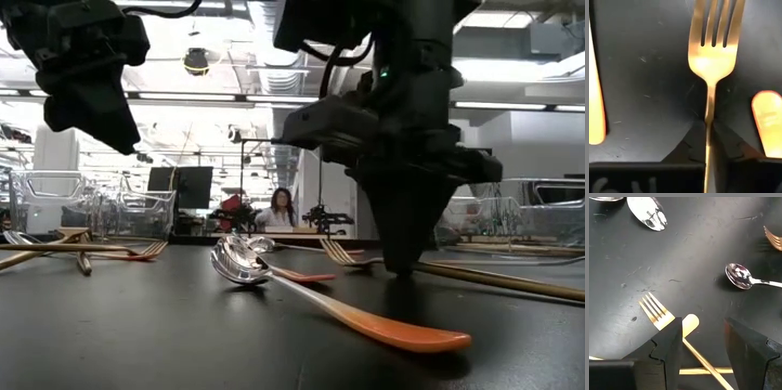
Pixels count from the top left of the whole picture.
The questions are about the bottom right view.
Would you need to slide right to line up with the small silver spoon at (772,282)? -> yes
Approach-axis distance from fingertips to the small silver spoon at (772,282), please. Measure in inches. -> 6.2 in
